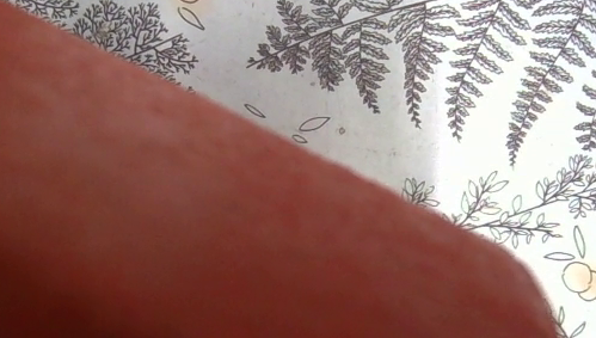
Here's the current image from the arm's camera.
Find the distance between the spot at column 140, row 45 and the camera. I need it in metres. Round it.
~0.16 m.
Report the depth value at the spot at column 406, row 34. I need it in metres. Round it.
~0.16 m.
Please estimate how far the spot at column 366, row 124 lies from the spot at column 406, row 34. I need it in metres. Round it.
~0.03 m.
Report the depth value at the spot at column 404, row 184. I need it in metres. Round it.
~0.15 m.
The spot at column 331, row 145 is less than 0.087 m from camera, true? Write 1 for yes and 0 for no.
0
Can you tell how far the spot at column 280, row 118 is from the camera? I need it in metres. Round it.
~0.16 m.
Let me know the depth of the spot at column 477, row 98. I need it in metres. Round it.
~0.16 m.
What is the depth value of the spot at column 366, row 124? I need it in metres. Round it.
~0.16 m.
